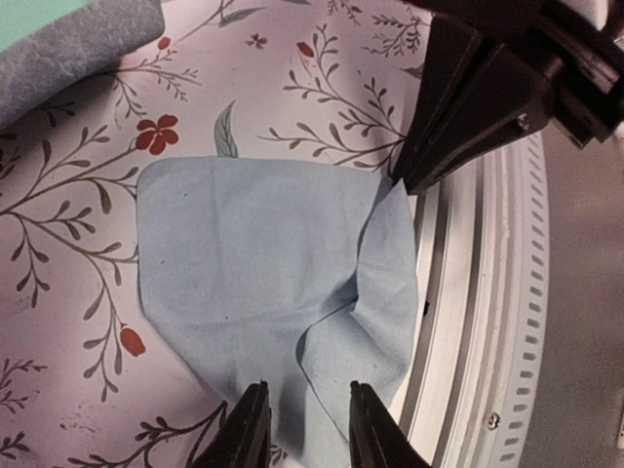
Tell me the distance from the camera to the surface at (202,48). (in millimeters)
131
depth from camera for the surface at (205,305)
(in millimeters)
111
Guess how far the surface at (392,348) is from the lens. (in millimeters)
128
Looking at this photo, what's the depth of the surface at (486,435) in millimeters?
144
